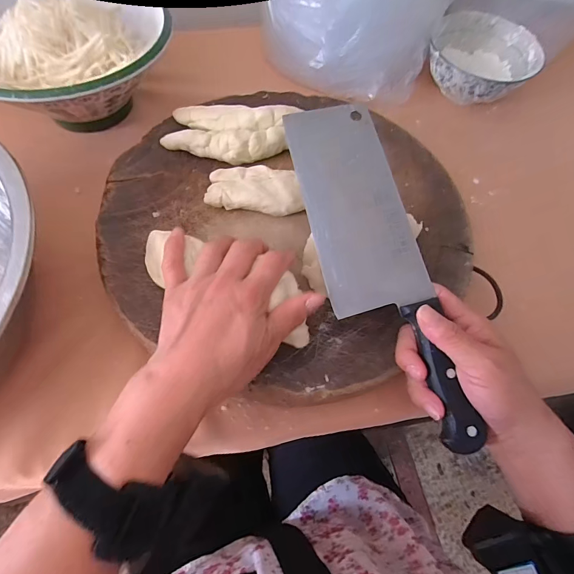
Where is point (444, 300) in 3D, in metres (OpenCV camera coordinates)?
(0.123, 0.011, 0.276)

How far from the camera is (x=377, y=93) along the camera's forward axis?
466 millimetres

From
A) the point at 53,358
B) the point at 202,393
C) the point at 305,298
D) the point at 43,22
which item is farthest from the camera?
the point at 43,22

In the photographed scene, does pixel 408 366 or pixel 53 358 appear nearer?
pixel 408 366

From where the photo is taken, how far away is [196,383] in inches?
8.27

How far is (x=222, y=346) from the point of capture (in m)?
0.221

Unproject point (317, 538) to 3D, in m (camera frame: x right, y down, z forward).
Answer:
(0.028, 0.237, 0.333)

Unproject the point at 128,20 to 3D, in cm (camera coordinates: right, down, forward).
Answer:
(-19.3, -32.5, 42.8)

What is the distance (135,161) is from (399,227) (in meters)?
0.272

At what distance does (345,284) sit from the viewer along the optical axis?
274 millimetres

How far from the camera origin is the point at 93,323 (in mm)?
321

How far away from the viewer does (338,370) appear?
28.0 centimetres

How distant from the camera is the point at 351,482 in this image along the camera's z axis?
1.336 ft

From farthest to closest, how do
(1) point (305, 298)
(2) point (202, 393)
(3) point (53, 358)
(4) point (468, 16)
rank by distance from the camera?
(4) point (468, 16), (3) point (53, 358), (1) point (305, 298), (2) point (202, 393)

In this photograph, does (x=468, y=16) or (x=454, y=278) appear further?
(x=468, y=16)

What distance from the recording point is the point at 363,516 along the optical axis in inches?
14.72

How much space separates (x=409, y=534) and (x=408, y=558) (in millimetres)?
20

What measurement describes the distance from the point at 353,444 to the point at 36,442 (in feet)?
1.277

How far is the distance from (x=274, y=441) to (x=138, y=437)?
0.129m

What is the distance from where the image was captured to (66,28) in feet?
1.160

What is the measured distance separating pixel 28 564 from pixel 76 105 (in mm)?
372

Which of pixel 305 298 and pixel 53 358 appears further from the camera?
pixel 53 358

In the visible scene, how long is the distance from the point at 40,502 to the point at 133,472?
0.160 feet
